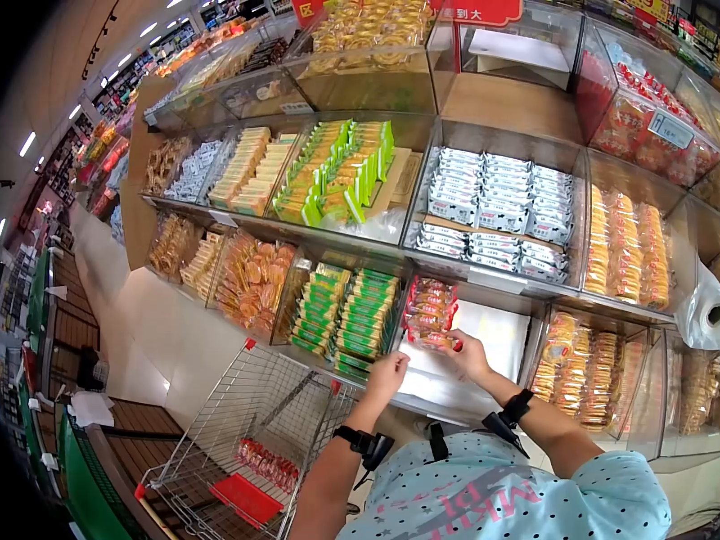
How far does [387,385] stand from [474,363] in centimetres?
15.8

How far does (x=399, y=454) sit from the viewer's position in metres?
0.41

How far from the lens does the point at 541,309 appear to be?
0.49 m

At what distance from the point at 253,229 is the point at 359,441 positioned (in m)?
0.65

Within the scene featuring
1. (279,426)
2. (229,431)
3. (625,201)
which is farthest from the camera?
(279,426)

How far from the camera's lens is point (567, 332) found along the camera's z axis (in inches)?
18.37

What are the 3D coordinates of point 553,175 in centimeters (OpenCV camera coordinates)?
(38.7, -19.2, 43.5)

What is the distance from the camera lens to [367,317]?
65.7 cm

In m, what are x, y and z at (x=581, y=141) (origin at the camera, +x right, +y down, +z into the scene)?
(0.442, -0.264, 0.381)

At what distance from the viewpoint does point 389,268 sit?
684mm

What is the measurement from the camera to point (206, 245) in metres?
0.97

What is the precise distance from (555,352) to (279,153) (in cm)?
81.1

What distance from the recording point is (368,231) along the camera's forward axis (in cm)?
51.9

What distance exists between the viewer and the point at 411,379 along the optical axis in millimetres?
611

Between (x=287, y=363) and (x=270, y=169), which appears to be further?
(x=287, y=363)

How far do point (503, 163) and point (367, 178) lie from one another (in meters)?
0.28

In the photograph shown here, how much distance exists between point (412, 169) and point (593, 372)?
0.66 m

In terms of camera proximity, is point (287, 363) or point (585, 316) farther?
point (287, 363)

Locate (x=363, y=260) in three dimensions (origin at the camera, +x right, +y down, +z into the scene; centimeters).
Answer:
(0.8, -2.6, 71.5)

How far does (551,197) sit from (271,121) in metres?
0.75

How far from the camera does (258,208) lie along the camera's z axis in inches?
22.55

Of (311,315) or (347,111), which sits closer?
(347,111)

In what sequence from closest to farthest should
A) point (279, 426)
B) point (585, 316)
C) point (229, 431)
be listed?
point (585, 316) → point (229, 431) → point (279, 426)
